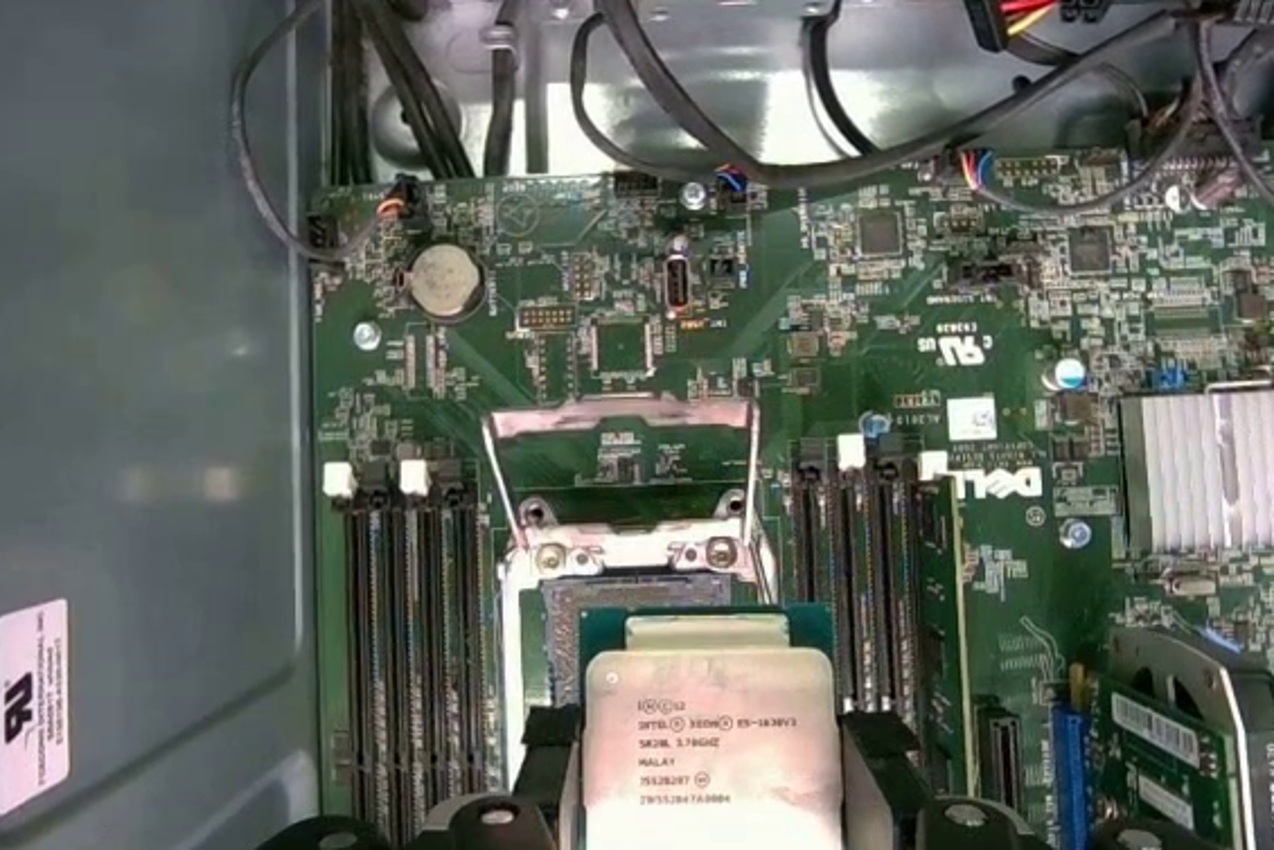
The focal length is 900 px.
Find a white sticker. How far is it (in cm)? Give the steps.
Position in the image: (34, 738)
Edges: (31, 607), (31, 799)
Apparent size = 799 - 607 = 192 px
True size ≈ 3.0 cm
Depth = focal length × true size / apparent size = 900 × 3.0 / 192 = 14.1 cm
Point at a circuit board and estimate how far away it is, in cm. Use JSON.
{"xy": [921, 316], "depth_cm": 24.9}
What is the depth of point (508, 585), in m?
0.246
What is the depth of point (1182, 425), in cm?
23.8
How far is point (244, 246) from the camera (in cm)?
22.3
